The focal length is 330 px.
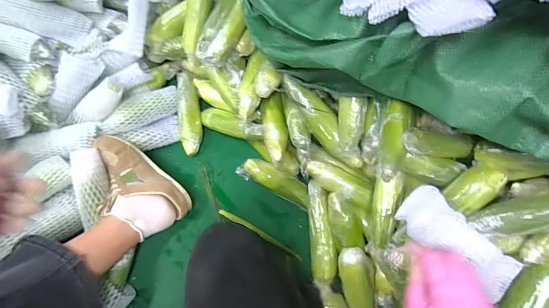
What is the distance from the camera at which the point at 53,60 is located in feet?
2.414

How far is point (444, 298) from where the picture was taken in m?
0.354

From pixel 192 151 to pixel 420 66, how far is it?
530mm

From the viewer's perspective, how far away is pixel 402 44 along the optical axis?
428mm

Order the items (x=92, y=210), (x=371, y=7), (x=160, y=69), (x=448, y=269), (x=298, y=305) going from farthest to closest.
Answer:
1. (x=160, y=69)
2. (x=92, y=210)
3. (x=298, y=305)
4. (x=371, y=7)
5. (x=448, y=269)

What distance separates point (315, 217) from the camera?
685 millimetres

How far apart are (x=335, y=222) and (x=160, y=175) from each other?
0.372 metres

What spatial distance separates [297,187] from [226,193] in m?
0.168

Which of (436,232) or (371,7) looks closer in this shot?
(371,7)

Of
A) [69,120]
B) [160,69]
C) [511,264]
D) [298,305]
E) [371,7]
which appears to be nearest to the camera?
[371,7]

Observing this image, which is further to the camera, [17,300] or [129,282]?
[129,282]

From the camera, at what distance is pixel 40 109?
0.706 meters

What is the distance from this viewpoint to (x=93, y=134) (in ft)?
2.377

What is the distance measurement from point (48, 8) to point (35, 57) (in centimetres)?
10.5

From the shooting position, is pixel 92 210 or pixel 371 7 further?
pixel 92 210

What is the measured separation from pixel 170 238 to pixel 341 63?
0.518 metres

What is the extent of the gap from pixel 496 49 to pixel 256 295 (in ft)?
1.555

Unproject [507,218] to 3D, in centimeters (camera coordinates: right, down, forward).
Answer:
(34.6, 9.6, 49.7)

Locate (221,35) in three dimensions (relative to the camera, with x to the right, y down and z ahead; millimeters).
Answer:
(-104, -232, 657)

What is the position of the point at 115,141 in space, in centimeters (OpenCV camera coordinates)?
(-33.7, -2.7, 70.9)

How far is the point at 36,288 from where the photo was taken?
1.702 feet

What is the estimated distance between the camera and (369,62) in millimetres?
472

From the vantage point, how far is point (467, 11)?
36.9 cm
